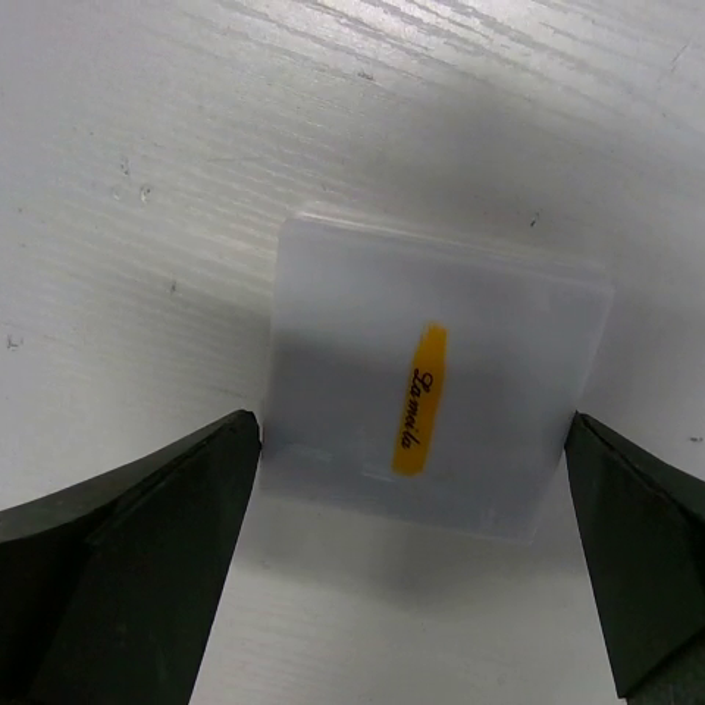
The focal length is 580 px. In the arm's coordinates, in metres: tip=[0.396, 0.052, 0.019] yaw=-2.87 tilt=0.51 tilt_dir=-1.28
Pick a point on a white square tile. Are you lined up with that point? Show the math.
White square tile: at (435, 398)
Going straight down, the gripper lands at: (410, 425)
Gap right in the image ≈ 0.007 m
Gap up in the image ≈ 0.009 m
Image right, in the arm's axes = (cos(yaw), sin(yaw)) = (cos(-2.87), sin(-2.87)) = (-0.963, -0.268)
Image up, in the arm's axes = (-sin(yaw), cos(yaw)) = (0.268, -0.963)
Move = gap right × image right + gap up × image up = 0.007 × (-0.963, -0.268) + 0.009 × (0.268, -0.963) = (-0.004, -0.011) m
Target = tip + move = (0.396, 0.052) + (-0.004, -0.011) = (0.392, 0.041) m
Distance to move = √((-0.004)² + (-0.011)²) = 0.012 m
Lined up (within 0.02 m)? 0.012 < 0.02, so yes
